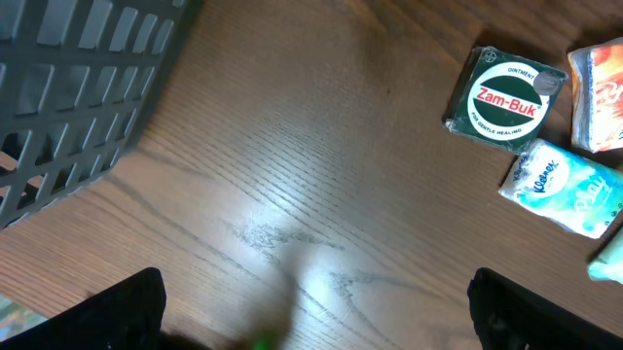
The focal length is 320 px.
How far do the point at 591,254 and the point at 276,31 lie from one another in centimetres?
33.1

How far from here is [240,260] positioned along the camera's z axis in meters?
0.32

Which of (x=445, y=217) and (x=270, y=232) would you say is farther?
(x=270, y=232)

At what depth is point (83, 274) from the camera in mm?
356

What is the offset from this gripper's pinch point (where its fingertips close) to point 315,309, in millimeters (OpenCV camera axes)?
(3, 104, 230)

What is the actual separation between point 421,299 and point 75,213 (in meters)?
0.37

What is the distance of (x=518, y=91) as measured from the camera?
225 millimetres

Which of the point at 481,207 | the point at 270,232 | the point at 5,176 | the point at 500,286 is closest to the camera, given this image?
the point at 500,286

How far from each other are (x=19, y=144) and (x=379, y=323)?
31.6 cm

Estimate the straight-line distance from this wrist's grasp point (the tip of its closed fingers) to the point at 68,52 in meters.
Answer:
0.16

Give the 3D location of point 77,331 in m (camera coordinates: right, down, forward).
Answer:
(-0.050, 0.033, 0.066)

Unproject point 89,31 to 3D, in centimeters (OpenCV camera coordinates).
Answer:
(-11.1, -7.2, 15.5)

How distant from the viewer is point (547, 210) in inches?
9.42

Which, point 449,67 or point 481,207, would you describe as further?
point 481,207

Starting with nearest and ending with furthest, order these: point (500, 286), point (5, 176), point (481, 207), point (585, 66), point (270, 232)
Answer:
1. point (500, 286)
2. point (5, 176)
3. point (585, 66)
4. point (481, 207)
5. point (270, 232)

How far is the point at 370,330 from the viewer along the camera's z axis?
32.2cm

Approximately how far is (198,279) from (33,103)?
23.7cm

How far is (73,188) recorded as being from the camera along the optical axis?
231 mm

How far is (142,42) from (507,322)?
237 mm

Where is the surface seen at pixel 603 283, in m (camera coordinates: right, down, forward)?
(0.256, 0.095, 0.277)

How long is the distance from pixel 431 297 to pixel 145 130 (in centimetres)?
31.8

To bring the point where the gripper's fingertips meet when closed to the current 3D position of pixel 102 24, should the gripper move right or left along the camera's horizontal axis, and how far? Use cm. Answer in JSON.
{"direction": "left", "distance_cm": 10.6}

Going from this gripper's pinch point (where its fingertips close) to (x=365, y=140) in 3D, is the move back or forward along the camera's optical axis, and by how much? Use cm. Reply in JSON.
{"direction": "forward", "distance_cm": 17.9}

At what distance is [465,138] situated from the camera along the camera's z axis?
0.860ft

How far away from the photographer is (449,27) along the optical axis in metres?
0.24

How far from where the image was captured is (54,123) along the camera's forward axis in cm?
16.9

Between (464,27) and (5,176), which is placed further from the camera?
(464,27)
